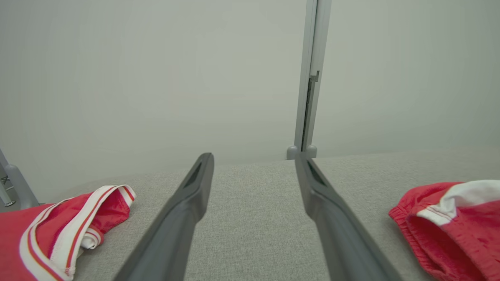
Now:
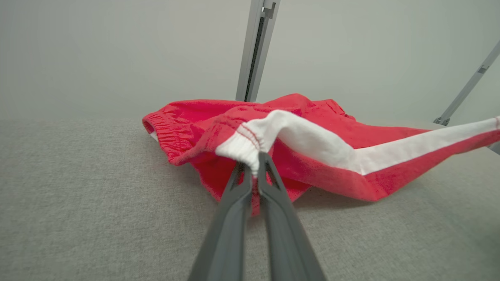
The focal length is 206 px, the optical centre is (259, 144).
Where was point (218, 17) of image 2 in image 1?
[277, 90]
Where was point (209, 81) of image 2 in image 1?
[273, 136]
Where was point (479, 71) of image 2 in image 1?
out of view
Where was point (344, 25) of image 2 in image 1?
[381, 74]
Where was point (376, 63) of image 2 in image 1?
[421, 98]
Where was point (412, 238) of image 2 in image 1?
hidden
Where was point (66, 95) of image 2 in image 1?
[176, 158]
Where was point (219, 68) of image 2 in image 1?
[280, 125]
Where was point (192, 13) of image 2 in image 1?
[259, 91]
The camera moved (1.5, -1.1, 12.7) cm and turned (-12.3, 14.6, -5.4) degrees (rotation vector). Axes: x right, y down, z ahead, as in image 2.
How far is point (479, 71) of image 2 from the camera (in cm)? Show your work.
In image 1: out of view, so can't triangulate
Estimated depth ≈ 87.2 cm
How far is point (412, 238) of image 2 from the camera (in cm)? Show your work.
In image 1: hidden, so can't triangulate
Estimated depth ≈ 18.4 cm
